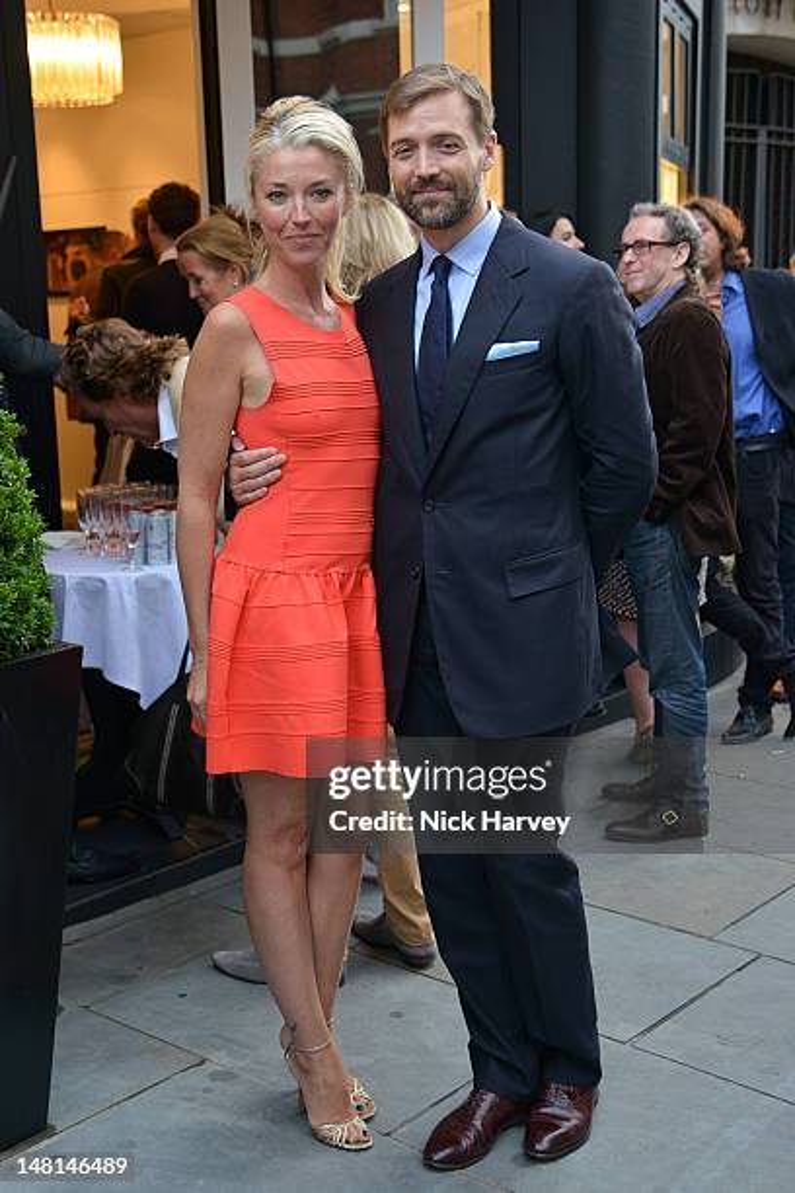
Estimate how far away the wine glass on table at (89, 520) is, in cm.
443.4
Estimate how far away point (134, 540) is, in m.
4.31
